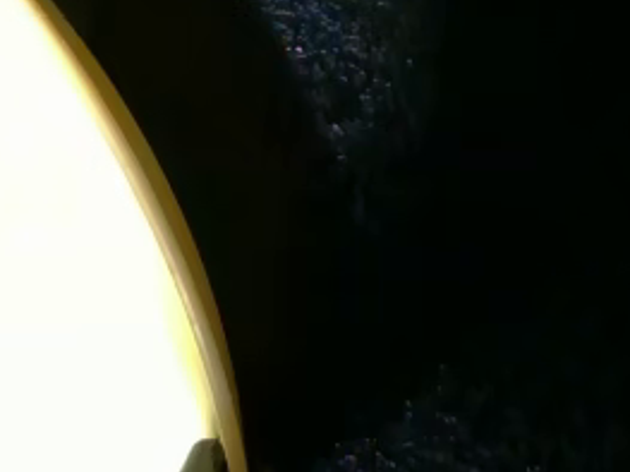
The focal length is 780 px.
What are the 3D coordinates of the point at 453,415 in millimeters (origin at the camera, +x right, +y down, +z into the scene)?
(17, 22, 99)

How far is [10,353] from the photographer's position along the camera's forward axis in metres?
0.106

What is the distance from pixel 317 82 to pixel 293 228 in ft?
0.059

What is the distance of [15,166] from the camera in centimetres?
10.0

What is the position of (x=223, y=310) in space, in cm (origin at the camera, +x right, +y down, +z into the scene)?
(-1.2, 1.0, 10.1)

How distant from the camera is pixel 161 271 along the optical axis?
99 millimetres

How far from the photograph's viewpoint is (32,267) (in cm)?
10.2

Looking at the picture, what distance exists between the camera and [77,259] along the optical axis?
10.1cm

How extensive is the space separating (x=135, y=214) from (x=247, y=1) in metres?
0.030

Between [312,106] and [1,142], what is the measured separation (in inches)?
1.66

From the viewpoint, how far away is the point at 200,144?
0.095 m

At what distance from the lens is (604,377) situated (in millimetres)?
94

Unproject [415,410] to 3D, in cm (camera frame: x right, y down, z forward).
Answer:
(1.2, 2.2, 10.0)

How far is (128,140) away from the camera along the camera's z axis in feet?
0.314

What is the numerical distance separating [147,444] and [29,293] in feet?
0.086

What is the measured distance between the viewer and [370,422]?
4.01 inches
